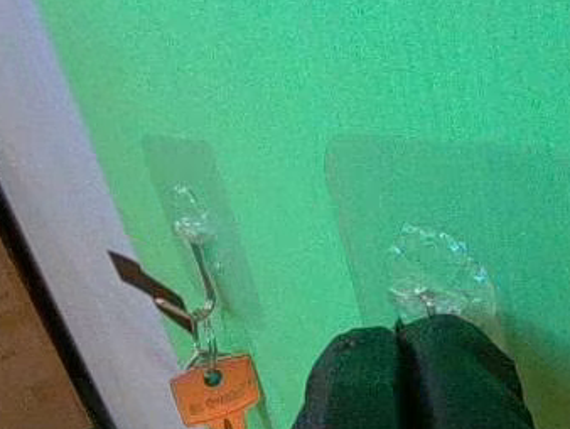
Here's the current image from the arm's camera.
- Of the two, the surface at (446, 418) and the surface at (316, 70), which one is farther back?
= surface at (316, 70)
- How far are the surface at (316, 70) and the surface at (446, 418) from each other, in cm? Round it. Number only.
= 6
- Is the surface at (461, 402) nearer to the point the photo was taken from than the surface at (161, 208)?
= yes
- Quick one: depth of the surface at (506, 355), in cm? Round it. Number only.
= 10
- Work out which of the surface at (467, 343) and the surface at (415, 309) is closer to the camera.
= surface at (467, 343)
